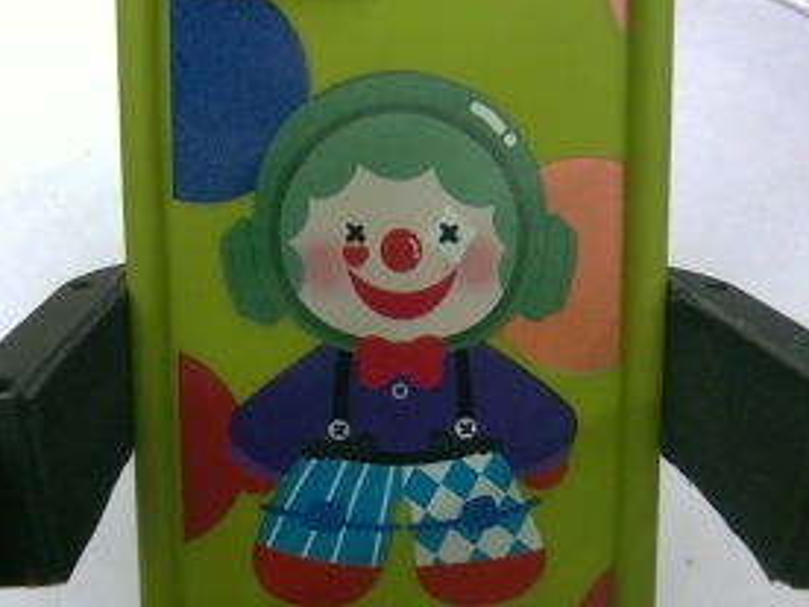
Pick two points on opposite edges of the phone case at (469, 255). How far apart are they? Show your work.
Physical span ≈ 6.7 cm
Edge pixels: (127, 255), (663, 255)
Span in the image = 663 - 127 = 536 px
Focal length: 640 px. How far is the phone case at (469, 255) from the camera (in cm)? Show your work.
Distance = focal length · physical span / span in the image = 640 · 6.7 / 536 = 8.0 cm
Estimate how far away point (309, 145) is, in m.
0.077
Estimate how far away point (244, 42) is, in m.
0.076
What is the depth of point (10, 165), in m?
0.235
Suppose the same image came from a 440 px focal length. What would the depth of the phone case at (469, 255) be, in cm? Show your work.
Distance = focal length · physical span / span in the image = 440 · 6.7 / 536 = 5.5 cm
